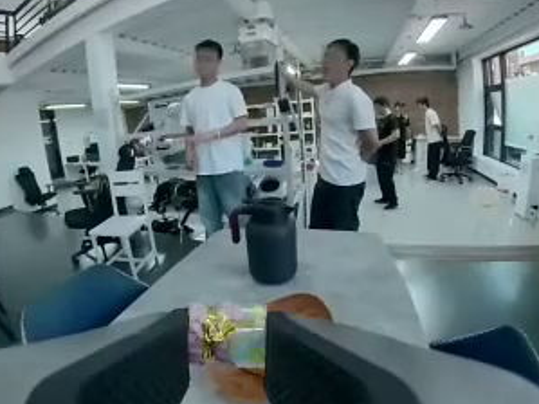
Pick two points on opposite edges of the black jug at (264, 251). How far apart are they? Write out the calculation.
True size ≈ 22.3 cm
Edges: (261, 201), (266, 284)
Size in pixels = √((266 − 261)² + (284 − 201)²) = 83 px
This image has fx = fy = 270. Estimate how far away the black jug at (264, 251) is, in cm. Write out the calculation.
Distance = focal length × true size / size in pixels = 270 × 22.3 / 83 = 72.5 cm
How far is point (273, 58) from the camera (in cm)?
212.7
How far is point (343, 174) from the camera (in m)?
1.480
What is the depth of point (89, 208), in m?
2.494
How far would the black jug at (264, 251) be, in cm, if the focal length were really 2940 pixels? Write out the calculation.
Distance = focal length × true size / size in pixels = 2940 × 22.3 / 83 = 789.9 cm
